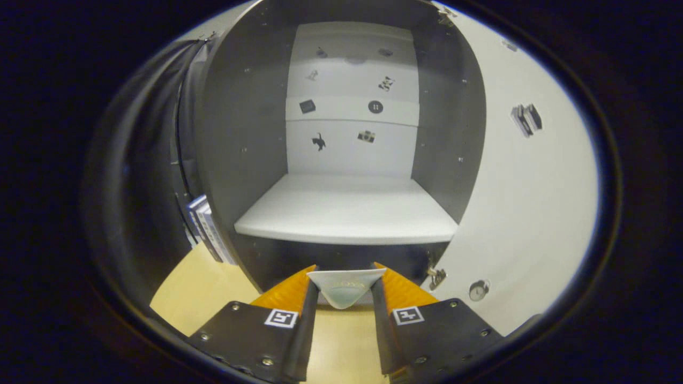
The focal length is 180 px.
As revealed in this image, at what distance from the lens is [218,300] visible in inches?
13.26

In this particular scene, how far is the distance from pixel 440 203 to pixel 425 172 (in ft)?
0.355

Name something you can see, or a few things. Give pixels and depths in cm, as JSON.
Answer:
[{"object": "open cabinet", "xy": [347, 213], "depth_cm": 26.7}]

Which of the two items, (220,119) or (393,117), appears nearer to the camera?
(220,119)

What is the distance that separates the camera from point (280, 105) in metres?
0.354

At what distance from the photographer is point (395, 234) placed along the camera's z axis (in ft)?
0.717

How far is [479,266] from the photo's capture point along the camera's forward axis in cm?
13.9

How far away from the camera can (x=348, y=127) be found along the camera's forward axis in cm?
41.3

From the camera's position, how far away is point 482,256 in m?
0.139

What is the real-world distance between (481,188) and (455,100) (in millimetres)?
190

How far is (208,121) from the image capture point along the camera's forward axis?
145 millimetres

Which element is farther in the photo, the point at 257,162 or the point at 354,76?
the point at 354,76

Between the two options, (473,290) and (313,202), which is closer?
(473,290)

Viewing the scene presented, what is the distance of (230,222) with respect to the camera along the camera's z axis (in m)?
0.212

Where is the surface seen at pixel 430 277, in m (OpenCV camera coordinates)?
(0.156, 0.170, 0.246)

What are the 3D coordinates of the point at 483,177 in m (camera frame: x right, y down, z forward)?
(0.169, -0.023, 0.158)

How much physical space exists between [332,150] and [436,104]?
283 mm

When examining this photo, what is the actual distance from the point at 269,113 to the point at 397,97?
0.312 m
